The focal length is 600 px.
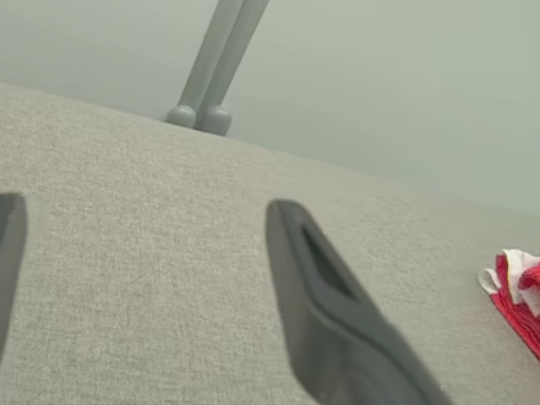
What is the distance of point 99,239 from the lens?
1.004 feet

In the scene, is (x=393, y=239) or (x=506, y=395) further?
(x=393, y=239)

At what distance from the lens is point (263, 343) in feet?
0.988

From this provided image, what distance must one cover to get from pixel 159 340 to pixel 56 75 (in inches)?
21.11

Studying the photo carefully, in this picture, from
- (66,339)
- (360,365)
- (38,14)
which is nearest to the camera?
(360,365)

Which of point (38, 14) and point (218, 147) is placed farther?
point (38, 14)

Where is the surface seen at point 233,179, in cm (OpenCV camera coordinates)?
(-2.6, -1.7, 43.1)

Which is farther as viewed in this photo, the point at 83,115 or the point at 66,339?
the point at 83,115

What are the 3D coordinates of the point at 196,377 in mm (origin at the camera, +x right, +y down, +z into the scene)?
(-32, 77, 266)

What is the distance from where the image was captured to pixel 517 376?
1.245ft

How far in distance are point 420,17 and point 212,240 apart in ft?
1.922

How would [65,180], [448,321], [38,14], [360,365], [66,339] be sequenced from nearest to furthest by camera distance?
[360,365], [66,339], [65,180], [448,321], [38,14]

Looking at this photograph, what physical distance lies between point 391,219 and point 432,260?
1.84 inches

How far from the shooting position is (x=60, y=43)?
2.255 feet

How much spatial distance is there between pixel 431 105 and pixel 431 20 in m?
0.134

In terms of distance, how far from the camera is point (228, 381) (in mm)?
272

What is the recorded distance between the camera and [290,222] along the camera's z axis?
0.099 meters

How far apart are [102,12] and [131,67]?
0.265ft

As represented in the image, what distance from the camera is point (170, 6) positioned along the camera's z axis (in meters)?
0.702

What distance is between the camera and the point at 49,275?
27.0cm

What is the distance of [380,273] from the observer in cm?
40.4

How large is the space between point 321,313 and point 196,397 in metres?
0.192

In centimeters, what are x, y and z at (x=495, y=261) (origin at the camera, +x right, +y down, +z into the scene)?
(16.5, 4.4, 49.9)
